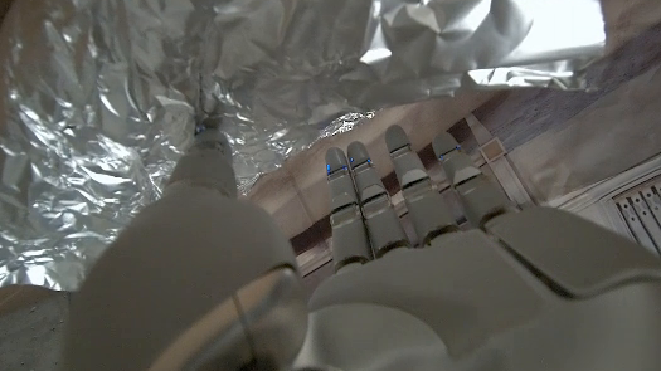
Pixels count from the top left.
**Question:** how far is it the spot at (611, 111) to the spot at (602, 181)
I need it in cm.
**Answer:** 8.3 centimeters.

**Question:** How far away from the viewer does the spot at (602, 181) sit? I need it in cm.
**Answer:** 34.0 centimeters.

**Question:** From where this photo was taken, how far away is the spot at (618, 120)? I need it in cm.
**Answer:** 33.3 centimeters.

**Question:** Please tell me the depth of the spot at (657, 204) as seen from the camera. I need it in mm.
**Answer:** 325 millimeters.

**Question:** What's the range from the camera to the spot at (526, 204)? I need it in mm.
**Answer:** 372 millimeters.

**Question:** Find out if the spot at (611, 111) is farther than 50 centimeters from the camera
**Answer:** No.

